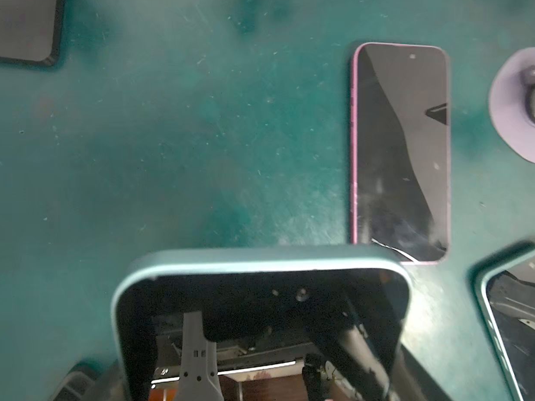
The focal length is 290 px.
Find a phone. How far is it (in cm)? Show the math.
Location: (398, 74)
Opposite edges: (351, 152), (449, 152)
Size in the image = 449 - 351 = 98 px
Actual size: about 7.4 cm
Distance from the camera = focal length * actual size / size in the image = 290 * 7.4 / 98 = 21.9 cm
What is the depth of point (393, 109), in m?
0.209
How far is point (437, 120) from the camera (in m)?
0.212
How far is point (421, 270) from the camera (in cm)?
21.3
